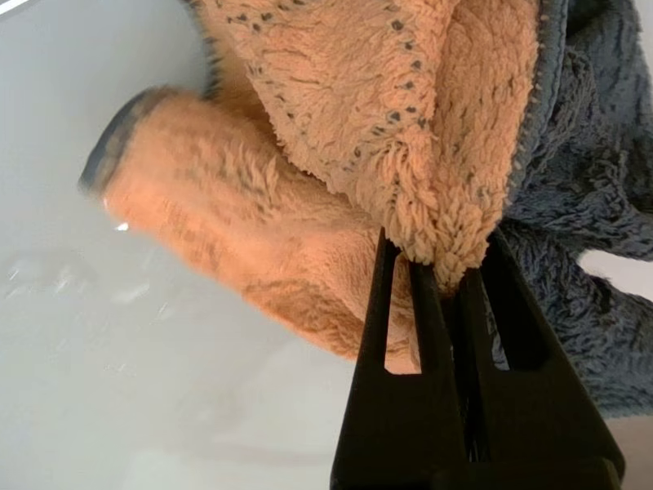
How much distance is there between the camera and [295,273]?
14.2 cm

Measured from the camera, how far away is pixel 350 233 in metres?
0.129

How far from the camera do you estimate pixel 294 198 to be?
0.128 metres

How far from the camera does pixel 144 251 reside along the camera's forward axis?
0.170m

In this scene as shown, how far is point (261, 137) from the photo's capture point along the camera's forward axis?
0.131m

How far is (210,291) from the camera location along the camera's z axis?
177 millimetres

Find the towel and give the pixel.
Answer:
[381, 95]

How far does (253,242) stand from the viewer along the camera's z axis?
13.7 centimetres

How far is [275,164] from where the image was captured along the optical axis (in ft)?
0.417
